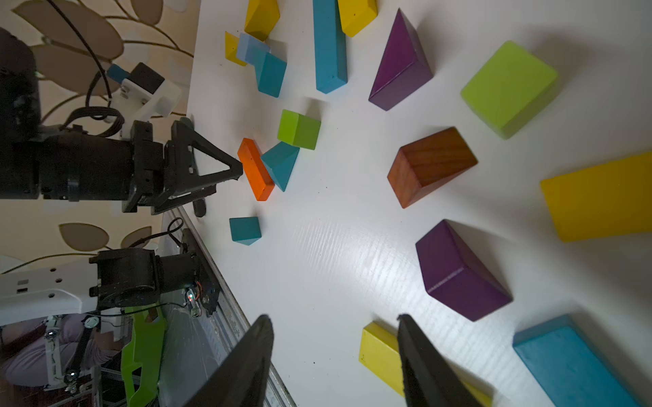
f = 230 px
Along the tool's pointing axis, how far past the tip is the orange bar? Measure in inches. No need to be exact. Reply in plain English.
Estimated 8 in.
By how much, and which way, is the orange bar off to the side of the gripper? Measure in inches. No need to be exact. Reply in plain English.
From here, 4 in to the left.
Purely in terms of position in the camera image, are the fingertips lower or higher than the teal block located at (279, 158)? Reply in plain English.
The fingertips are lower in the camera image.
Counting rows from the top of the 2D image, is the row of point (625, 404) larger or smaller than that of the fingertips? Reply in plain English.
The row number is larger for point (625, 404).
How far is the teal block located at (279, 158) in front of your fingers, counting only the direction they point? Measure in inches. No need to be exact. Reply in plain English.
Around 7 in to go.
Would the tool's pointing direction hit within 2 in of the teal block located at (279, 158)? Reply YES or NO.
NO
